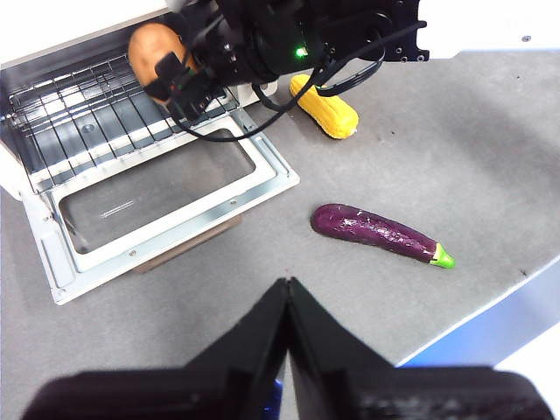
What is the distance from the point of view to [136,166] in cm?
54.3

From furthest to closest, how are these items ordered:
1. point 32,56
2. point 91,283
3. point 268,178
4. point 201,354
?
point 268,178 → point 91,283 → point 32,56 → point 201,354

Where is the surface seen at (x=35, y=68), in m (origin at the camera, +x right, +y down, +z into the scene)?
(-0.341, -0.193, 0.541)

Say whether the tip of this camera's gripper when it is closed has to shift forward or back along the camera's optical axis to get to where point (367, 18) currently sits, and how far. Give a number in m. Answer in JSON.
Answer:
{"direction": "forward", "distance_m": 0.148}

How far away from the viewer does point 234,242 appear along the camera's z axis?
487 mm

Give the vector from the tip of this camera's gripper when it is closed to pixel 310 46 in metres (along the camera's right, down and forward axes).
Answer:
(0.017, -0.154, 0.178)

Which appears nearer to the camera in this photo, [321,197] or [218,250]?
[218,250]

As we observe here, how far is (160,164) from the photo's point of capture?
0.546m

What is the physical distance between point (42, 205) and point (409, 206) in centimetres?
43.9

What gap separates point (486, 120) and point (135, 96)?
20.18 inches

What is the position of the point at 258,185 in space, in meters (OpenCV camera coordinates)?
(-0.033, -0.029, 0.472)

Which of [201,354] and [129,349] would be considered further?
[129,349]

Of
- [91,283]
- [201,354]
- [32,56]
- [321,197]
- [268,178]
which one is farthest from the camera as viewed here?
[321,197]

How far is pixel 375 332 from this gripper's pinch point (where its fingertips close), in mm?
341

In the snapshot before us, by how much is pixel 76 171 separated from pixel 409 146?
439mm

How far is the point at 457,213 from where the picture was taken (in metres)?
0.509

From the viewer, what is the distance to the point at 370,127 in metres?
0.580

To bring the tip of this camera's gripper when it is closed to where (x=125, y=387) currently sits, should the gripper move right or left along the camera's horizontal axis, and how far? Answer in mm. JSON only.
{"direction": "left", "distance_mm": 23}

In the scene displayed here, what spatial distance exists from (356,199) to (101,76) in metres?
0.401

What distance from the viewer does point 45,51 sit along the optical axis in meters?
0.354

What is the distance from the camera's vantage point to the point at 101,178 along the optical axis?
0.484 metres

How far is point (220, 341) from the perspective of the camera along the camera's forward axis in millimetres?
89

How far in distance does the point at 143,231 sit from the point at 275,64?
0.780 ft

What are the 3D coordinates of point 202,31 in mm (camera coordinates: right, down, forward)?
(-75, -162, 359)

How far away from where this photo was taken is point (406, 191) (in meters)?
0.526

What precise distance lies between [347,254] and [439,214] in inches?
5.24

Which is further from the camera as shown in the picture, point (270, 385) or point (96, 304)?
point (96, 304)
